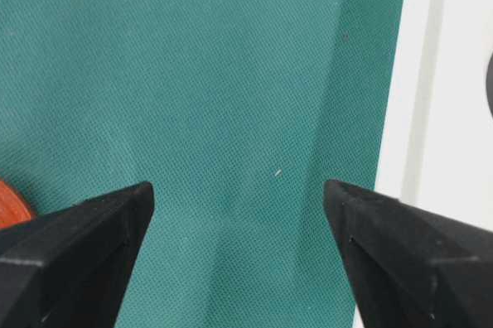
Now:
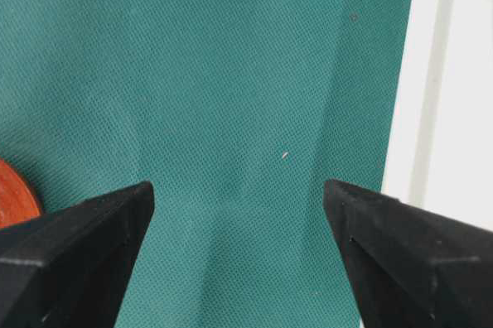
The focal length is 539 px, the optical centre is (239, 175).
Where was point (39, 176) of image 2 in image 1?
[37, 195]
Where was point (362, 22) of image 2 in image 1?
[353, 42]
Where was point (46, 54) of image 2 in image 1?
[44, 75]
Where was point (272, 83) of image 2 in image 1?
[265, 102]
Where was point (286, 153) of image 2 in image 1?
[279, 171]
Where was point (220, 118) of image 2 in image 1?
[215, 136]
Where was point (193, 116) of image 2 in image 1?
[188, 135]
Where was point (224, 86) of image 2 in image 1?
[219, 106]
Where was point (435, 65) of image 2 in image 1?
[424, 84]
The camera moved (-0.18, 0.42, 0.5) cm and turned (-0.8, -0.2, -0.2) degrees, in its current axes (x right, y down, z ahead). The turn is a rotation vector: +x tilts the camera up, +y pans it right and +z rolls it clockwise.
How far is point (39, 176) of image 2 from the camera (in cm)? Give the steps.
In image 1: (37, 195)
Lens distortion: small
Without the rotation = (37, 195) rotated by (0.8, 0.2, 0.2) degrees = (39, 187)
Disparity in y = 187 − 176 = 11 px
Pixels from centre = 187 − 175 = 12 px
Depth = (focal length × move down − pixels from centre × move ahead) / disparity = (539 × 0.42 − 12 × 0.5) / 11 = (226.38 − 6) / 11 = 220.38 / 11 = 20.0 cm
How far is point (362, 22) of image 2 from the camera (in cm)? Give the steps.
In image 1: (353, 42)
Lens distortion: small
Without the rotation = (353, 42) rotated by (0.8, 0.2, 0.2) degrees = (356, 34)
Disparity in y = 34 − 22 = 12 px
Pixels from centre = 34 − 175 = -141 px
Depth = (focal length × move down − pixels from centre × move ahead) / disparity = (539 × 0.42 − (-141) × 0.5) / 12 = (226.38 − (-70.5)) / 12 = 296.88 / 12 = 24.7 cm
